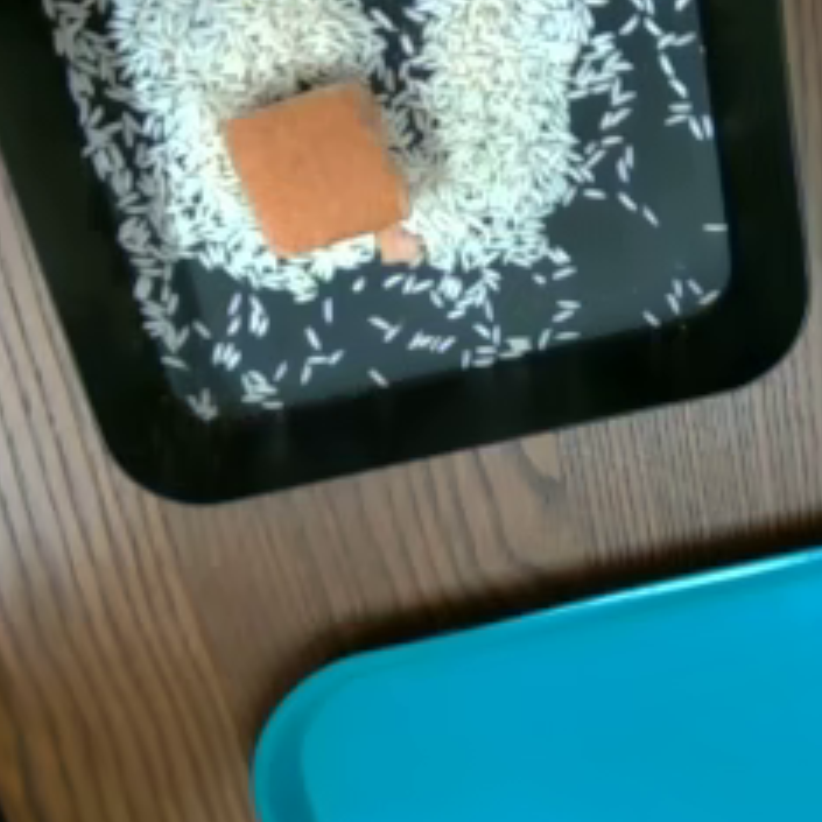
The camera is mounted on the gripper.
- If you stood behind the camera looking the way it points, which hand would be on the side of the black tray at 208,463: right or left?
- Left
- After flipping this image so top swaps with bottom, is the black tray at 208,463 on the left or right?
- Left
